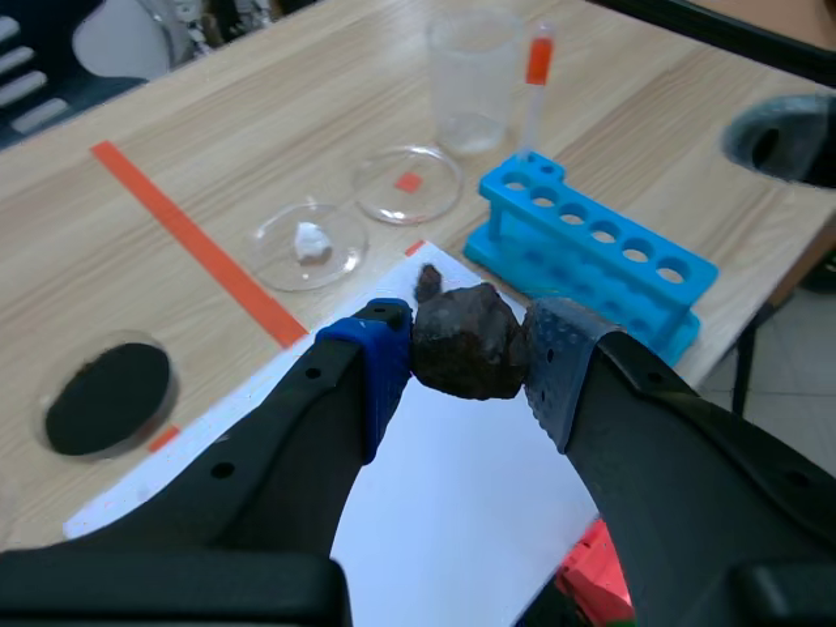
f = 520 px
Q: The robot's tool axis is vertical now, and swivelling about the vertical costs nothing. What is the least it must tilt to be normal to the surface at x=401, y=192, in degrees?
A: 1
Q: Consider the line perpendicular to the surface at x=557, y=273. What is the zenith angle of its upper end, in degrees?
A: 7
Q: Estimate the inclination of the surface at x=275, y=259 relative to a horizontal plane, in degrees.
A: 0
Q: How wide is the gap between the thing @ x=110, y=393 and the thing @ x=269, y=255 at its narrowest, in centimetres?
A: 8.2
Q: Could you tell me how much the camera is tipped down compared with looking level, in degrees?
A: 54
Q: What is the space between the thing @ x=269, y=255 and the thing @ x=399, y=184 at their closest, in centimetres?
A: 1.2
